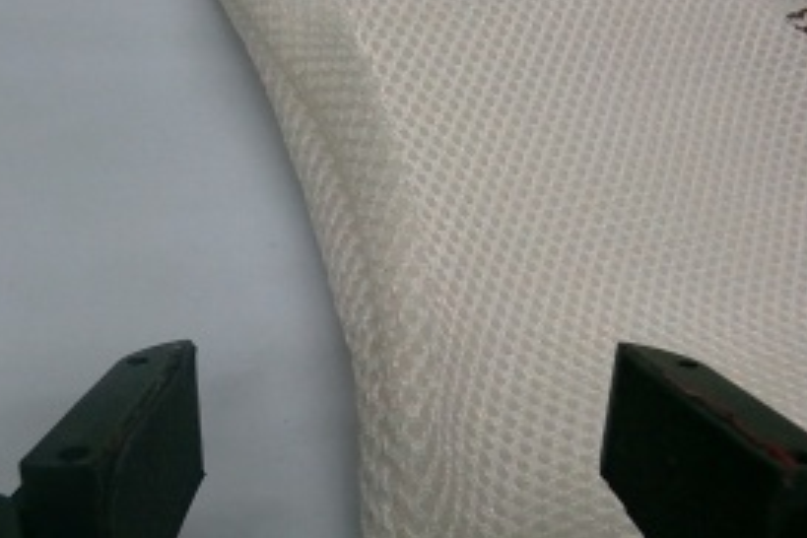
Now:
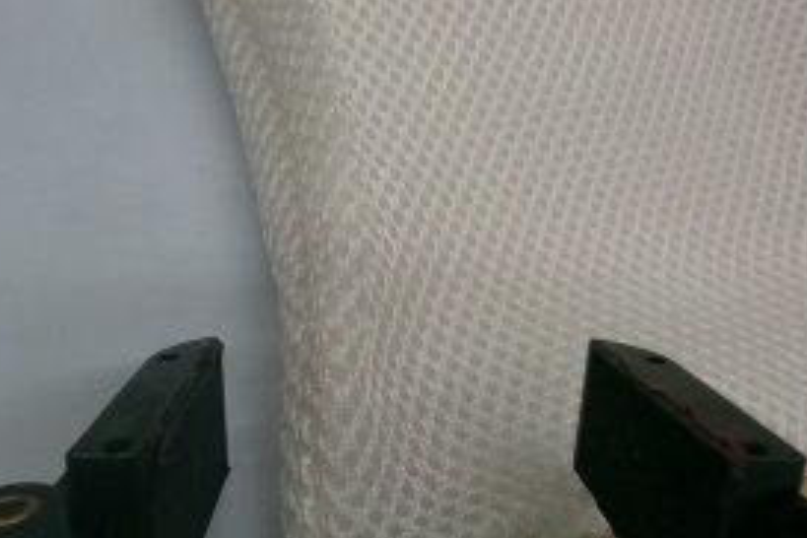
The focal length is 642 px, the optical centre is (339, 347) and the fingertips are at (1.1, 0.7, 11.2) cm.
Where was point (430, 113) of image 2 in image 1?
[477, 194]
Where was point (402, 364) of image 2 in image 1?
[465, 421]
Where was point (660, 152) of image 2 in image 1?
[686, 224]
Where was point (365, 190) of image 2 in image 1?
[425, 264]
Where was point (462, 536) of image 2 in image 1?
out of view
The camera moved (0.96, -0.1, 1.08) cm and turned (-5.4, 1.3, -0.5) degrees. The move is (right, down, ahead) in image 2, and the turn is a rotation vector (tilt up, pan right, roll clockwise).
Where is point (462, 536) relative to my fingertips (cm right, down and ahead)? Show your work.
Match in image 1: out of view, so can't triangulate
Depth ≈ 10.3 cm
Right of the camera = (x - centre x) · depth / focal length = (462 - 339) · 10.3 / 642 = 2.0 cm
Down from the camera = (y - centre y) · depth / focal length = (536 - 347) · 10.3 / 642 = 3.0 cm
Offset = (right, down, depth) - fingertips = (2.0, 3.0, 10.3) - (1.1, 0.7, 11.2) = (0.9, 2.3, -0.9) cm
Between the fingers? no
